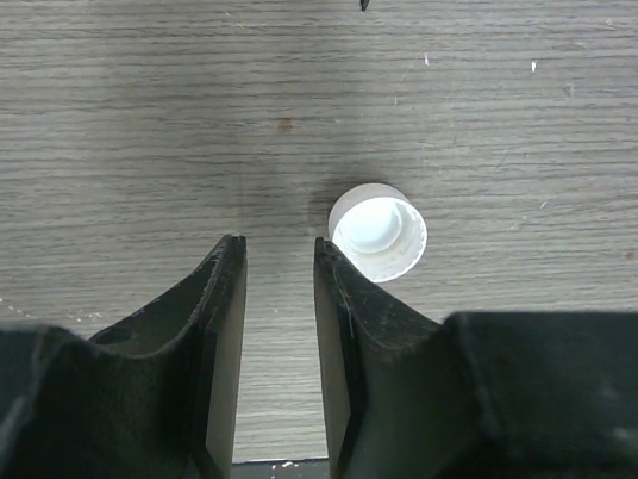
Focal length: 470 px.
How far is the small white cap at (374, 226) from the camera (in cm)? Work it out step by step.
Real size ≈ 3.2 cm
Endpoints: (345, 194), (412, 266)
Size in pixels = √((412 − 345)² + (266 − 194)²) = 98 px
Depth = focal length × real size ÷ size in pixels = 470 × 3.2 ÷ 98 = 15.3 cm
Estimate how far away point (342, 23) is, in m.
0.14
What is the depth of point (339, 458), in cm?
8.4
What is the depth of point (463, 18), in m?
0.14
